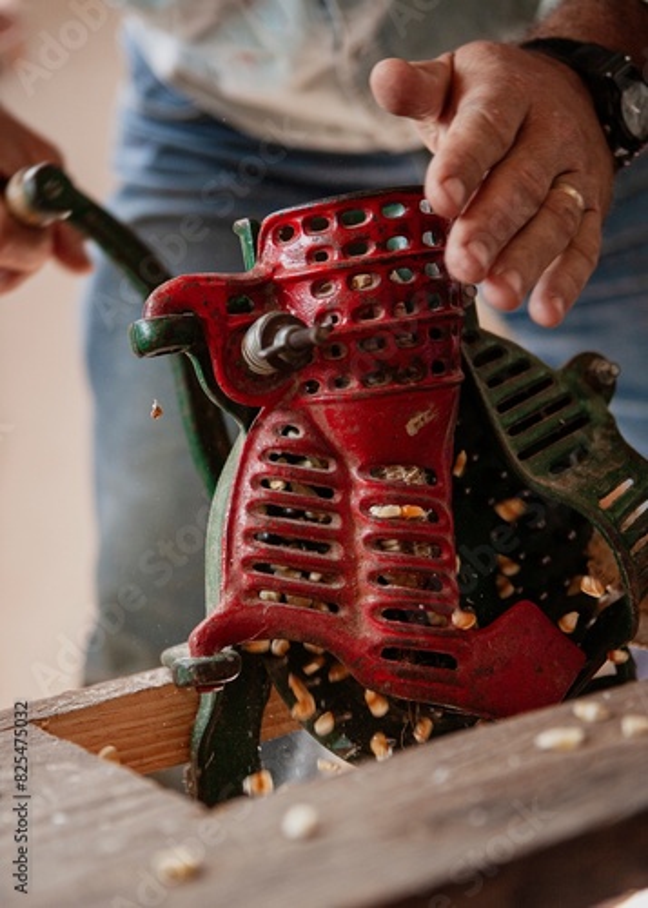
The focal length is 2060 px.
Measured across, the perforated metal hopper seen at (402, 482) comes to 0.21 metres.
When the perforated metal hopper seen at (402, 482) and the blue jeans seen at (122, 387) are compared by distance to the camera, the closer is the perforated metal hopper.
